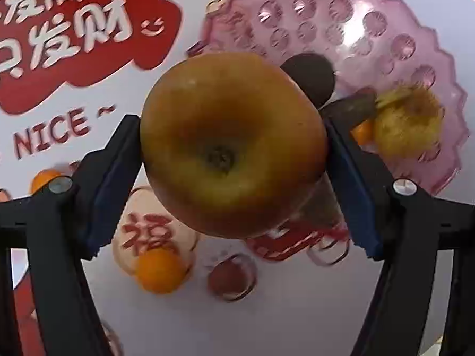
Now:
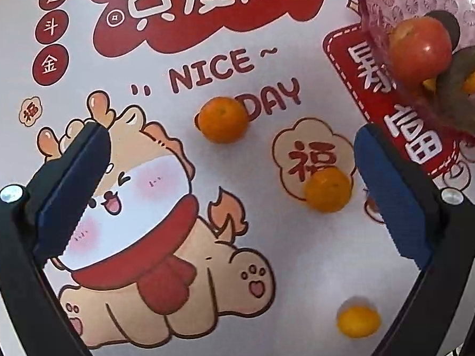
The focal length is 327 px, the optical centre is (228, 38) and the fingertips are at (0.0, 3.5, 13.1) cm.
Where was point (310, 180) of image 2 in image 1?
[144, 256]
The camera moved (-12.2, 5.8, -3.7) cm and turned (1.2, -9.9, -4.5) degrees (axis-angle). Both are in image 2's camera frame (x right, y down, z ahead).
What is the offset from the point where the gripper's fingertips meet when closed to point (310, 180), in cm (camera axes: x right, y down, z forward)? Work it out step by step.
In image 1: (144, 256)
Lens distortion: too large to triangulate
Depth ~ 25.6 cm
Right of the camera ~ 7.0 cm
Down from the camera ~ 12.2 cm
From the fingertips = (right, down, depth) - fingertips = (7.0, 12.2, 25.6) - (0.0, 3.5, 13.1) = (7.0, 8.7, 12.5) cm
Between the fingers? no
